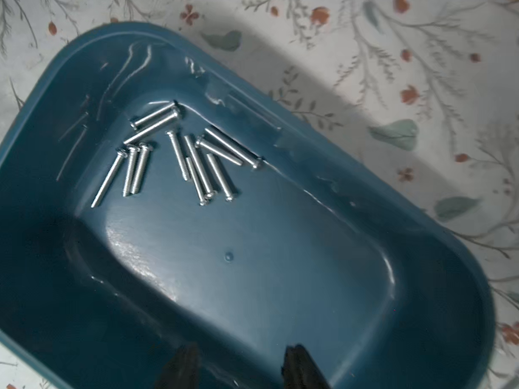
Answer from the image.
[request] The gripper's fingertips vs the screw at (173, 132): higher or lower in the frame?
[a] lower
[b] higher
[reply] [a]
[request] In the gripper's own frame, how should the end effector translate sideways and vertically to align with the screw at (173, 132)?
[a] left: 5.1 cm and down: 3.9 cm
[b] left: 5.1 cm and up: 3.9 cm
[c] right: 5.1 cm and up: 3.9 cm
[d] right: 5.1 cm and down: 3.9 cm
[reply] [b]
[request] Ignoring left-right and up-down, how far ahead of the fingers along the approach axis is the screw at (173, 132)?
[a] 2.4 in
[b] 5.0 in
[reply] [b]
